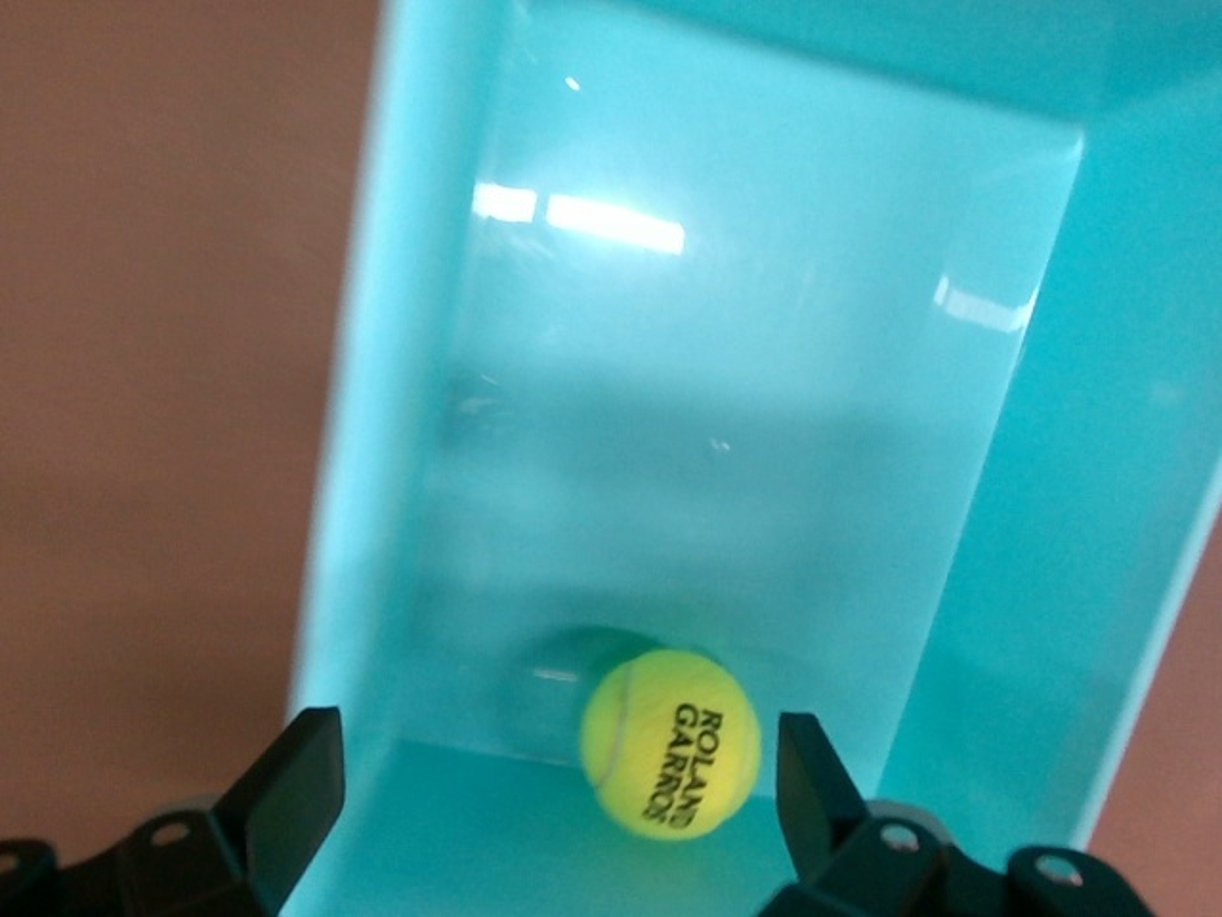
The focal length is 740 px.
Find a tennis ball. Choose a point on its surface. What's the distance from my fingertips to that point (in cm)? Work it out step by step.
Where the fingertips would meet: pixel (567, 730), depth ≈ 16.4 cm
Tennis ball: pixel (671, 740), depth ≈ 27.1 cm
Forward = object depth - fingertip depth = 27.1 - 16.4 = 10.7 cm
Right of the fingertips ≈ 3.1 cm
Down from the fingertips ≈ 4.3 cm
Distance = √(forward² + right² + down²) = √(10.7² + 3.1² + 4.3²) = 11.9 cm
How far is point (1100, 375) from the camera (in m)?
0.252
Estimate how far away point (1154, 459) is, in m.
0.225
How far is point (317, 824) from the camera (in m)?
0.137
